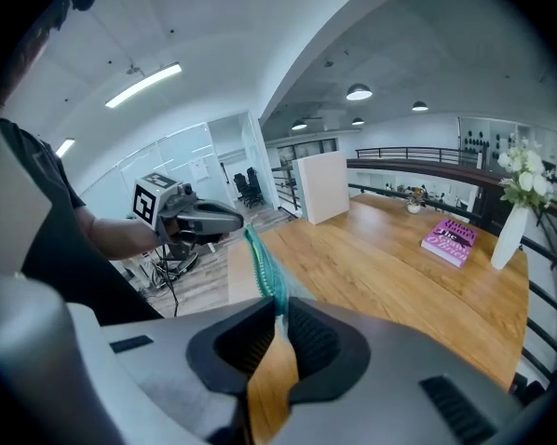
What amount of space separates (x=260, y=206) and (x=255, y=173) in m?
0.965

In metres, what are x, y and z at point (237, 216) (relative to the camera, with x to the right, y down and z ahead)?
(-0.070, -0.010, 0.232)

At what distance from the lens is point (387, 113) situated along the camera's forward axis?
3.239 metres

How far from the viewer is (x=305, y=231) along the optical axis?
2.129ft

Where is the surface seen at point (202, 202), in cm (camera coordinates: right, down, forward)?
(-14.5, -3.9, 25.3)

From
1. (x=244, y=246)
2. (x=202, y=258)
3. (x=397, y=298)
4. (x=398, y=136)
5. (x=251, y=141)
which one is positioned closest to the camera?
(x=397, y=298)

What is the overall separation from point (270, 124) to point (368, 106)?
3555 millimetres

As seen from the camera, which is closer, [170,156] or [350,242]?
[350,242]

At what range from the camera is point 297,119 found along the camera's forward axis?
4.022 metres

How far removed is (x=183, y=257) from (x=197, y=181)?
2.898 meters

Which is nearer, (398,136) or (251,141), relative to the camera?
(251,141)

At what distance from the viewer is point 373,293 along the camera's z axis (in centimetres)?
29.1

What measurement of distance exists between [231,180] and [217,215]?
4.843 metres

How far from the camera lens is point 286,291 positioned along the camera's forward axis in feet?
0.363

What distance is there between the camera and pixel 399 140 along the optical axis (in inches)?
138.69

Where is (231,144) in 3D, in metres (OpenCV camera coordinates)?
(-1.512, -2.484, 4.098)

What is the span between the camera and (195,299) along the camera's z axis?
4.499ft

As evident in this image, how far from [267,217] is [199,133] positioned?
2.197 m

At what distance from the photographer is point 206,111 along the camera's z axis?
215.5cm

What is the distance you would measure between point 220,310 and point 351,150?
6.962 metres

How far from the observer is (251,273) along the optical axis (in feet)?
1.621

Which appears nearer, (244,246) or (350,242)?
(350,242)

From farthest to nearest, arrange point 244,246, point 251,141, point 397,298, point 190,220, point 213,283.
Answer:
point 251,141 > point 213,283 > point 244,246 > point 397,298 > point 190,220
